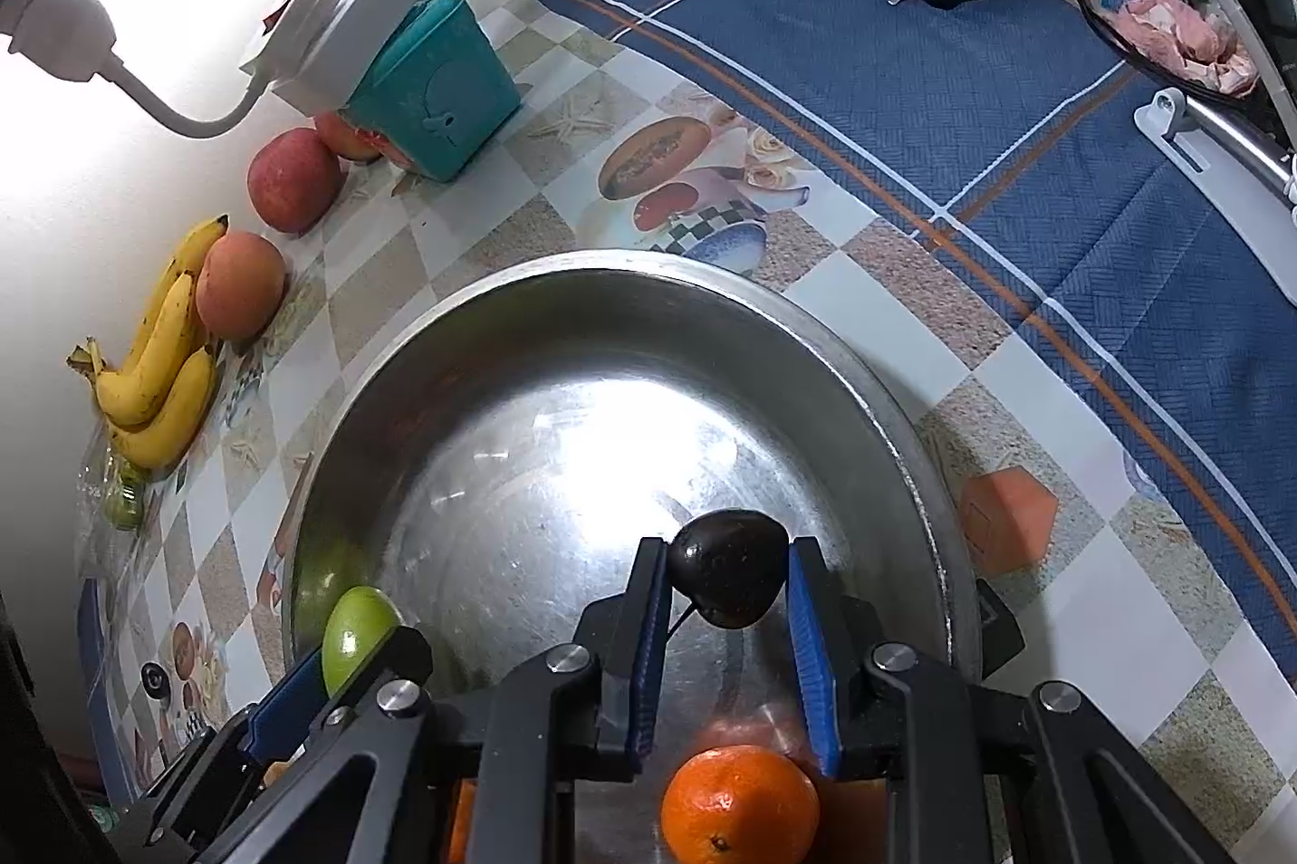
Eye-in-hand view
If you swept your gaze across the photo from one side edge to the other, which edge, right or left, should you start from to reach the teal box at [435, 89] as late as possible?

right

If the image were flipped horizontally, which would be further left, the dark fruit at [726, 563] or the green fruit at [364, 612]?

the dark fruit

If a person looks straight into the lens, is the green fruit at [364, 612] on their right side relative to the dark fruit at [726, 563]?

yes

